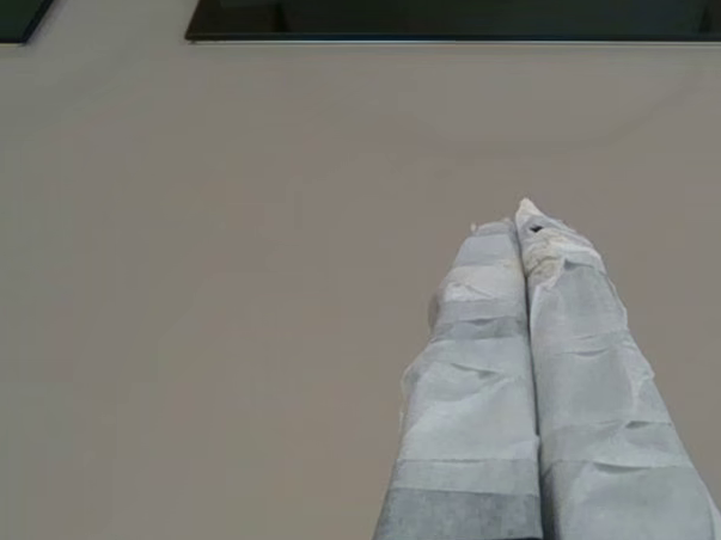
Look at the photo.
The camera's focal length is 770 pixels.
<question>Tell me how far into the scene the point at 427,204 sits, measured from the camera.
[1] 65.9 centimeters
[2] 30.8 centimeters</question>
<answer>2</answer>
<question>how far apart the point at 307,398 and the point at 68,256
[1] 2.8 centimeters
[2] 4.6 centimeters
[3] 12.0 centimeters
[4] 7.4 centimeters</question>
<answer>3</answer>
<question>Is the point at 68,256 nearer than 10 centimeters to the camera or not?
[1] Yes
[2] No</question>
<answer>2</answer>
